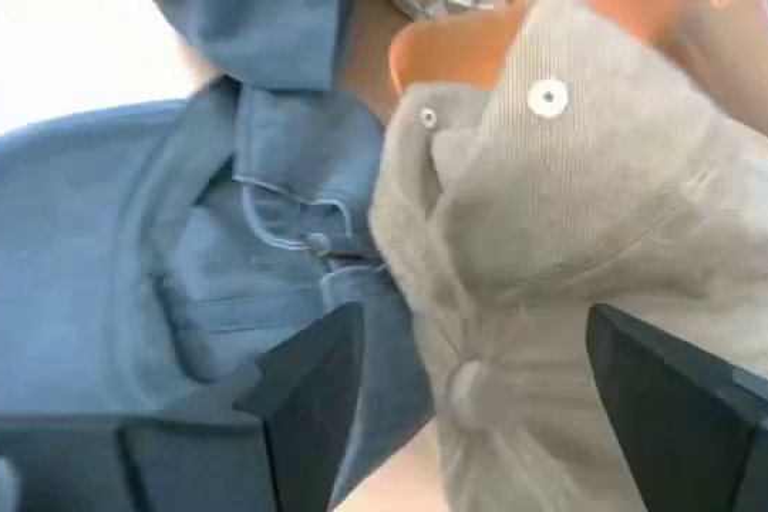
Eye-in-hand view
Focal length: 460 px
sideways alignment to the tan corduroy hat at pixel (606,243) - right 30 millimeters
